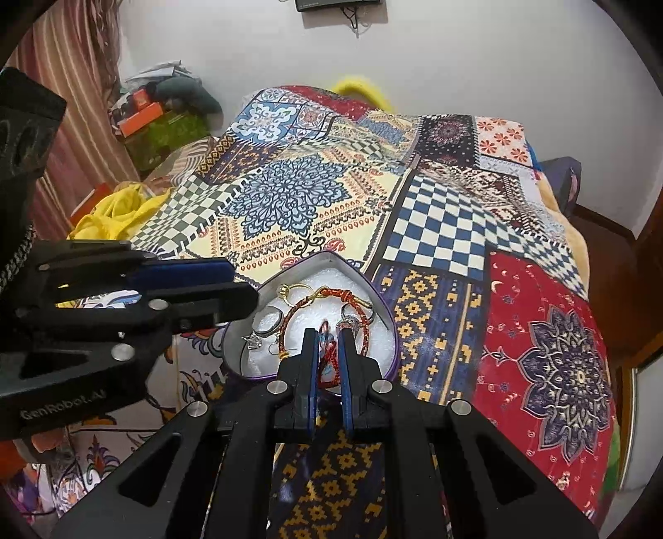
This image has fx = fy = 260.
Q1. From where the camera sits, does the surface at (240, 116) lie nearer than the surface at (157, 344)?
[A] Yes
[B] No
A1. B

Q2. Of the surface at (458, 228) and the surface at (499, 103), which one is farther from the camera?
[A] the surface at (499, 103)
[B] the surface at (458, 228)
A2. A

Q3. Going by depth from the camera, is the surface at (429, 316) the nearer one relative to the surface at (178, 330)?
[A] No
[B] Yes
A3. A

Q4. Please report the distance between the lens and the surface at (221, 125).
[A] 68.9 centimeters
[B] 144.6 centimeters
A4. B

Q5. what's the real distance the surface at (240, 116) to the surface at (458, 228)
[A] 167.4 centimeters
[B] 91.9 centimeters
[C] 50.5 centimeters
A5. C

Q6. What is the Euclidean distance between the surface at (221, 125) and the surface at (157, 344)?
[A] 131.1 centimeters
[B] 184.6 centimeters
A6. B

